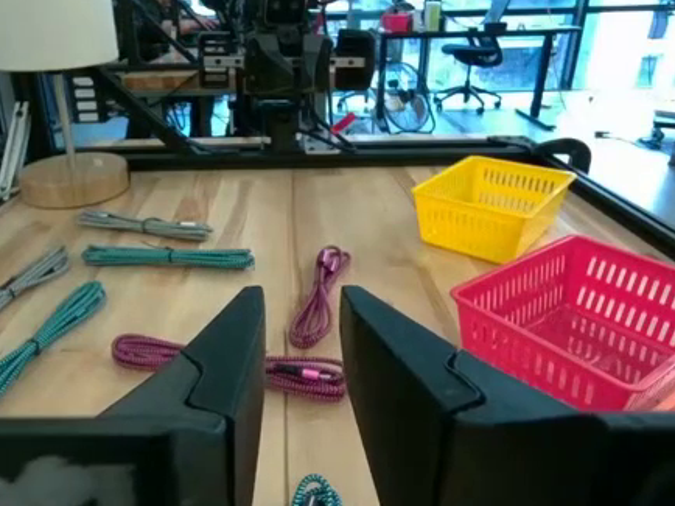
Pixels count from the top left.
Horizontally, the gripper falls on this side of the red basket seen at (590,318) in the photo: left
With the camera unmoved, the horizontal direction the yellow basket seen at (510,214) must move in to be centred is left.
